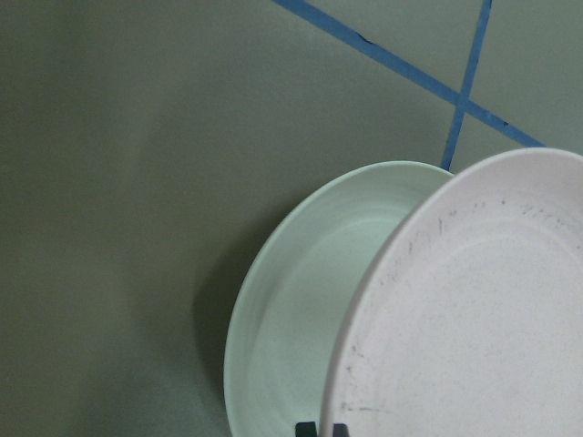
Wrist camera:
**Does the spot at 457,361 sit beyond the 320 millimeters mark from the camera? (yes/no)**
no

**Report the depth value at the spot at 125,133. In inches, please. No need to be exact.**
approximately 8 inches

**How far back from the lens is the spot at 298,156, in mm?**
approximately 249 millimeters

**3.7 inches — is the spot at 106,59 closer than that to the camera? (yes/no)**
no

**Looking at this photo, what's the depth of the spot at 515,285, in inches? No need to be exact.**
approximately 8 inches

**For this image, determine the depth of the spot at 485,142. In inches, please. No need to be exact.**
approximately 13 inches

